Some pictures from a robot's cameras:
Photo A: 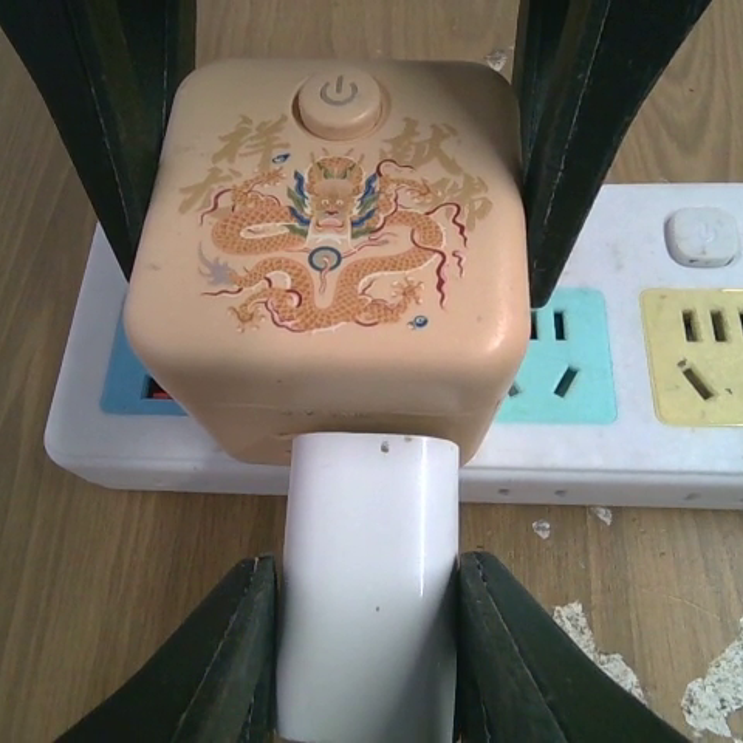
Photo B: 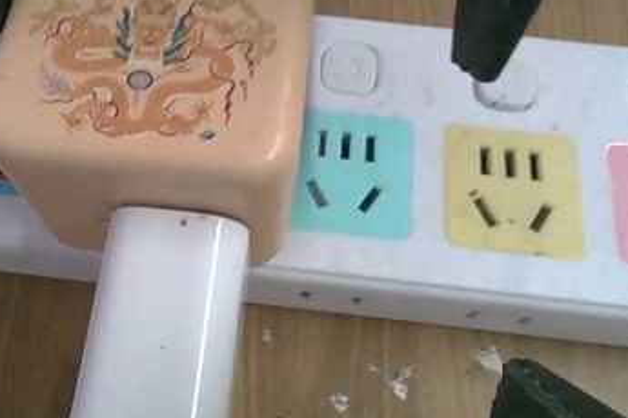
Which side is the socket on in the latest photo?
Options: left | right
right

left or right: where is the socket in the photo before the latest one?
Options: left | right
right

